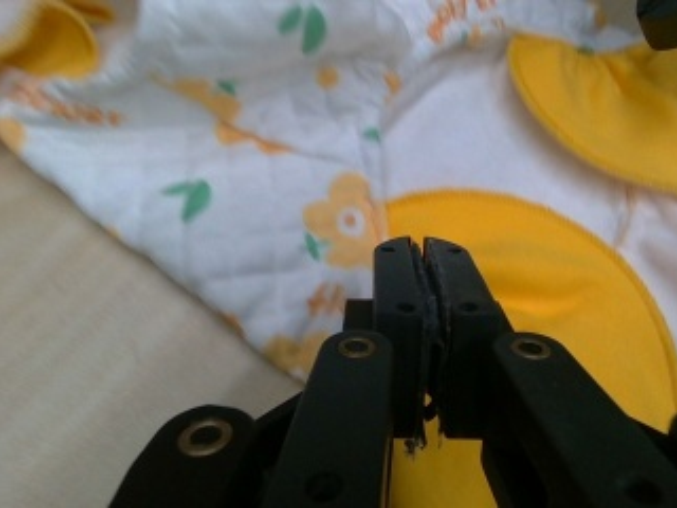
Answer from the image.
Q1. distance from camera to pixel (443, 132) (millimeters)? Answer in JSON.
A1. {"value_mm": 141}

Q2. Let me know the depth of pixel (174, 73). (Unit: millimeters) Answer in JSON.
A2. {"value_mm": 139}

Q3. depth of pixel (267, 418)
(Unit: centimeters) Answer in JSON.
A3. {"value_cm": 6.7}

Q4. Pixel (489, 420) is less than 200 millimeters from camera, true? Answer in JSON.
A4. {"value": true}

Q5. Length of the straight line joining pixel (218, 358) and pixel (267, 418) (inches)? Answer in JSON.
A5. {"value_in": 2.1}

